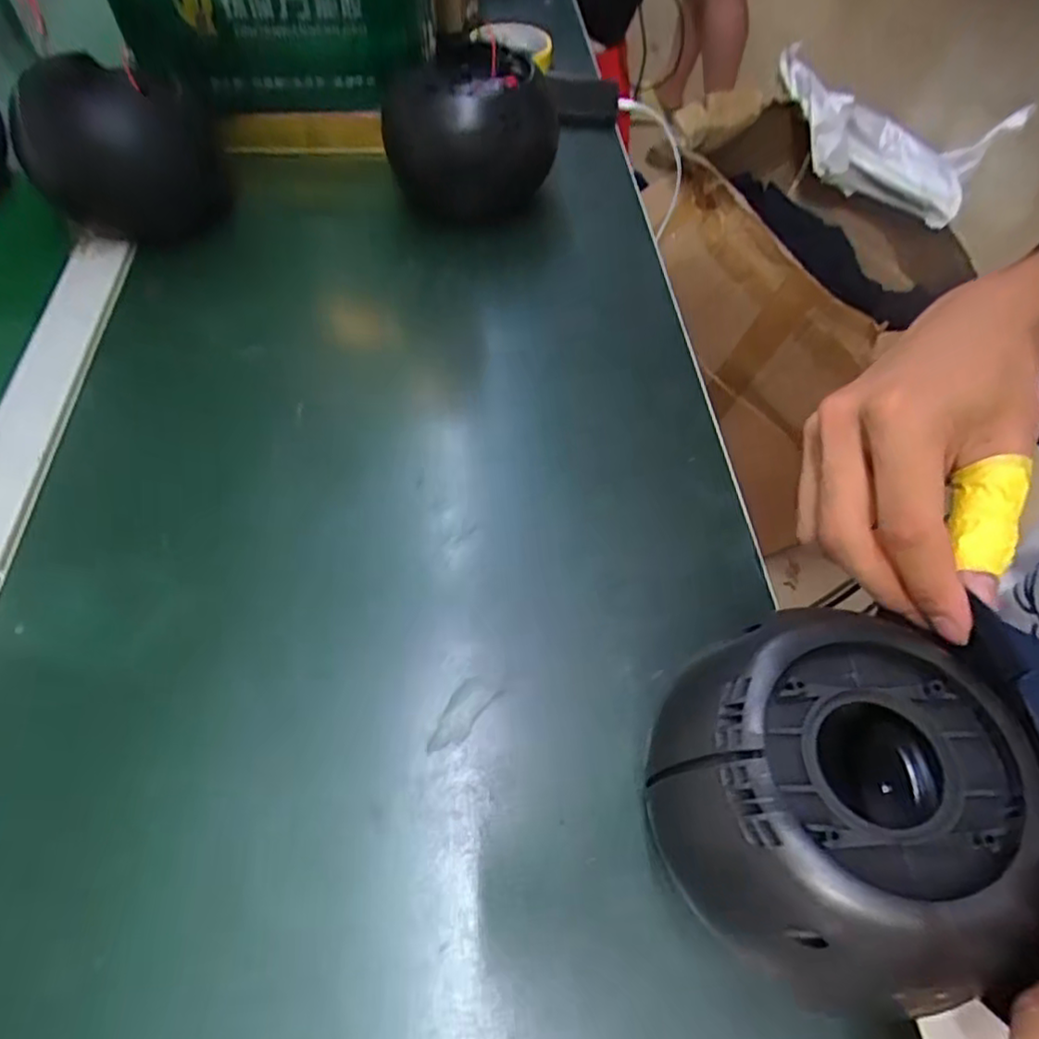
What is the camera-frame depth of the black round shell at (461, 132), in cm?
49.2
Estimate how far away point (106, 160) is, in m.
0.449
